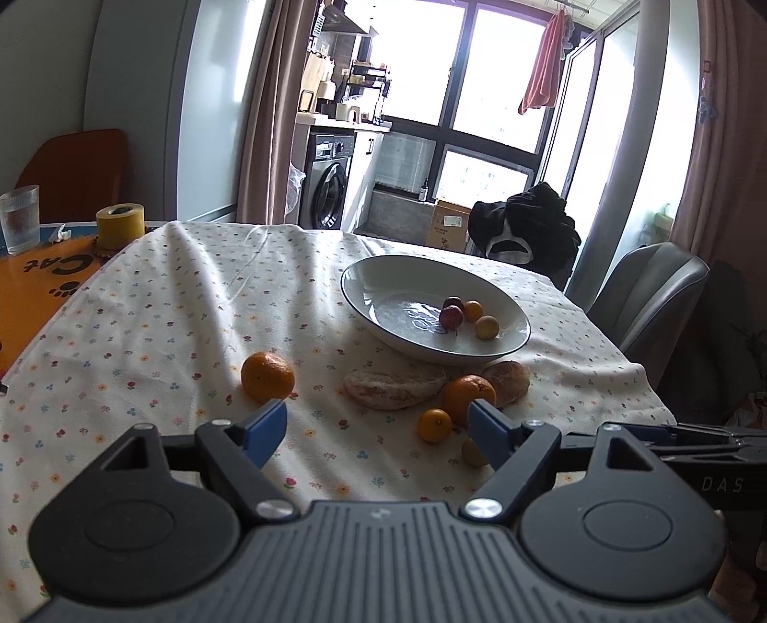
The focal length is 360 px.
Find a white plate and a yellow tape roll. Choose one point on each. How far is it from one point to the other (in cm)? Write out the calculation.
White plate: at (398, 293), depth: about 41.9 cm
Yellow tape roll: at (118, 224), depth: about 39.6 cm
Gap across the image: about 40.8 cm
Depth gap = 41.9 - 39.6 = 2.3 cm
Straight-line distance = sqrt(gap across the image^2 + depth gap^2) = sqrt(40.8^2 + 2.3^2) = 40.9 cm
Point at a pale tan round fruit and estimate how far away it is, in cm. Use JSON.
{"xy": [485, 329], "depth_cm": 37.2}
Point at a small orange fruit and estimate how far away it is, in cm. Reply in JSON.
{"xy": [267, 377], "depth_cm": 23.5}
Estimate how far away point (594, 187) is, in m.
1.435
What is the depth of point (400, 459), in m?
0.232
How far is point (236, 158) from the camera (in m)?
1.078
